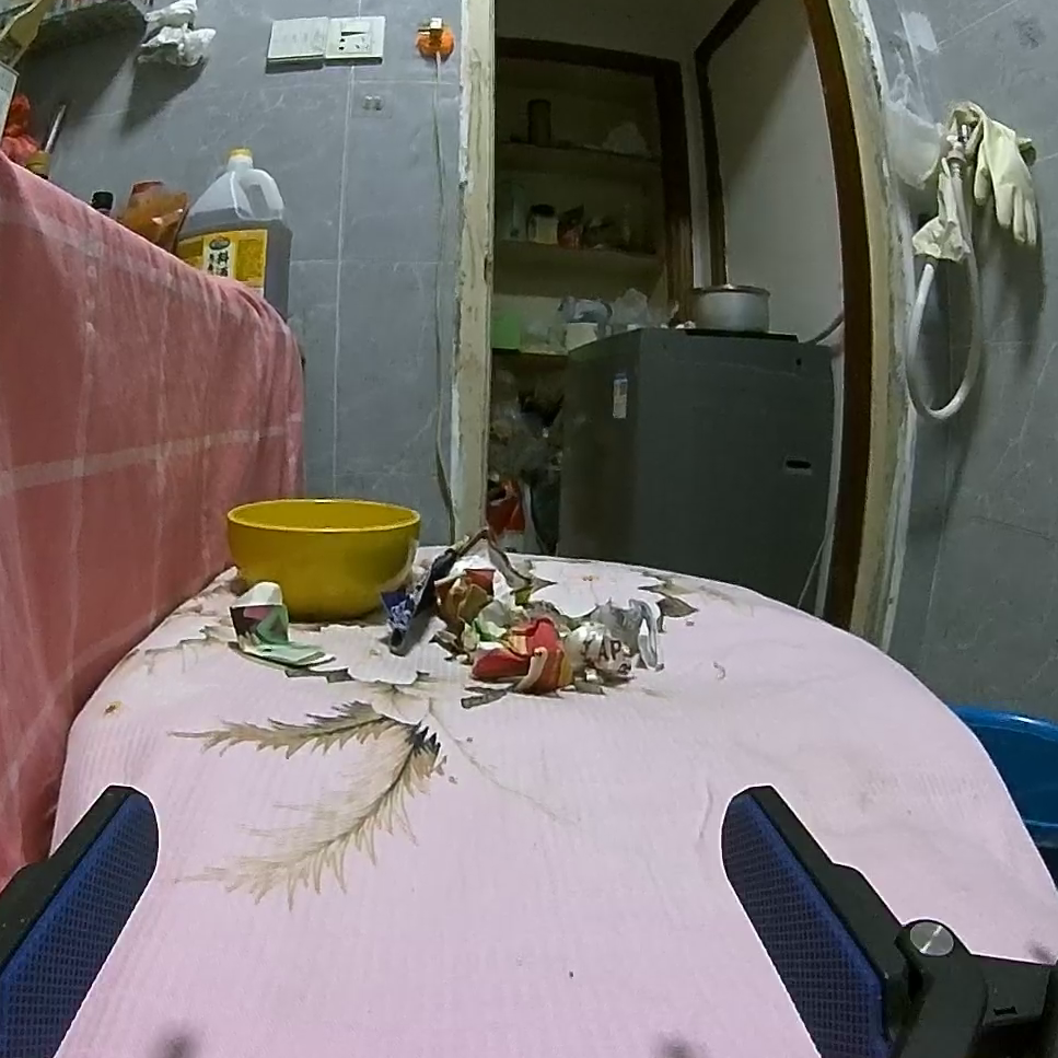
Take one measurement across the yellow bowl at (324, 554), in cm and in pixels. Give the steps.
True size ≈ 12.1 cm
Edge pixels: (232, 560), (413, 560)
Apparent size = 413 − 232 = 181 px
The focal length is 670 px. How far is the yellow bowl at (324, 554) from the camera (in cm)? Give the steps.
Distance from the camera = focal length × true size / apparent size = 670 × 12.1 / 181 = 44.8 cm
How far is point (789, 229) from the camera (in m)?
1.35
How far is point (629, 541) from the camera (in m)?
1.30
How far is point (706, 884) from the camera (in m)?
0.18
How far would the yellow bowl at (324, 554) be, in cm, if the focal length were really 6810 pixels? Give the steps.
Distance from the camera = focal length × true size / apparent size = 6810 × 12.1 / 181 = 455.3 cm
